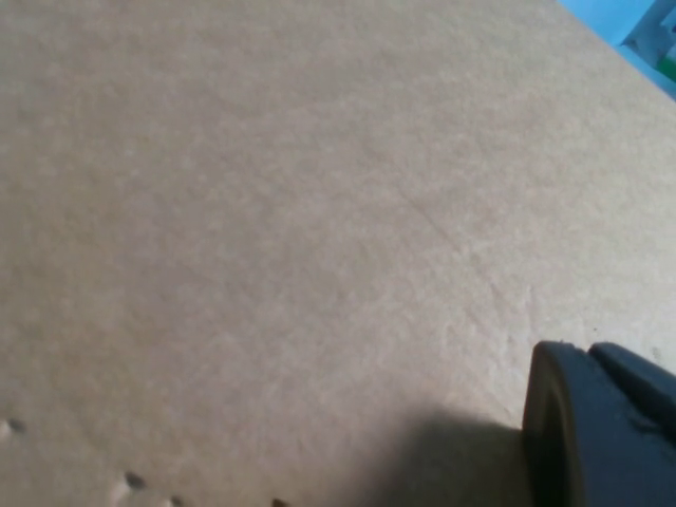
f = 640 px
**Question:** Quick one: depth of pixel (192, 448)? Use a full sentence.
**Answer:** Pixel (192, 448) sits 100 mm from the camera.

**Question:** From this vantage point, how far off is pixel (367, 92)? Use a full sentence.
**Answer:** Relative to the camera, pixel (367, 92) sits at a depth of 172 mm.

**Question:** What is the distance between the camera and pixel (590, 369)? Use a full sentence.
**Answer:** The camera sees pixel (590, 369) at a depth of 104 mm.

**Question:** Depth to pixel (83, 324), please. Use a full sentence.
**Answer:** The depth at pixel (83, 324) is 105 mm.

**Question:** Compute the depth of pixel (605, 481) in camera coordinates. Use a full sentence.
**Answer:** The z-distance from the camera to pixel (605, 481) is 74 mm.

